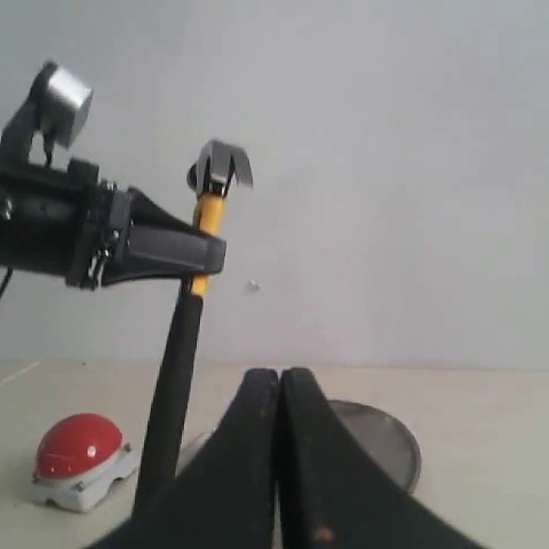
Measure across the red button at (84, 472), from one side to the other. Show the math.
Actual size ≈ 9.2 cm
Opposite edges: (49, 430), (105, 497)
Apparent size = sqrt((105 - 49)^2 + (497 - 430)^2) = 87 px
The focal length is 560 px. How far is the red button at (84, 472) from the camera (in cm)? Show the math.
Depth = focal length * actual size / apparent size = 560 * 9.2 / 87 = 59.2 cm
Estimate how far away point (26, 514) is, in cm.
59.3
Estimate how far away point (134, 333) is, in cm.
93.9
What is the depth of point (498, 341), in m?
0.676
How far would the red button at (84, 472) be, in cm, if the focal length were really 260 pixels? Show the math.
Depth = focal length * actual size / apparent size = 260 * 9.2 / 87 = 27.5 cm
